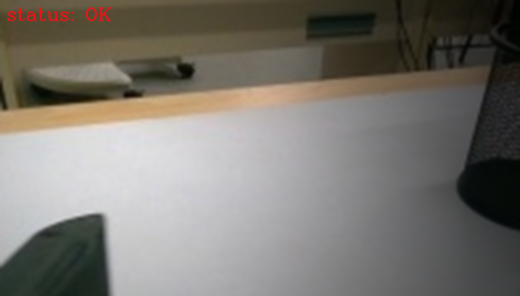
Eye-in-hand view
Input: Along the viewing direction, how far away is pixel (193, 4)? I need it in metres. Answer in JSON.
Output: {"value_m": 1.50}
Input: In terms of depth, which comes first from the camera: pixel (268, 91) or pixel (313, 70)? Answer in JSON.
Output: {"value": "pixel (268, 91)"}
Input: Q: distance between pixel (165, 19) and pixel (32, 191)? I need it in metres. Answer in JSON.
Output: {"value_m": 1.21}
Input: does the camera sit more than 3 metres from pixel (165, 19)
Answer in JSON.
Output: {"value": false}
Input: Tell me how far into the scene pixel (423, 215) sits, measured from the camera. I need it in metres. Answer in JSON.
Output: {"value_m": 0.34}
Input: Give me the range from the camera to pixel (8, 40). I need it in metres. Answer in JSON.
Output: {"value_m": 1.39}
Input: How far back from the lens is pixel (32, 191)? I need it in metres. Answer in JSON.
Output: {"value_m": 0.34}
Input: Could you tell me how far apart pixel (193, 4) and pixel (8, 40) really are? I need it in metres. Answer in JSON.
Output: {"value_m": 0.46}
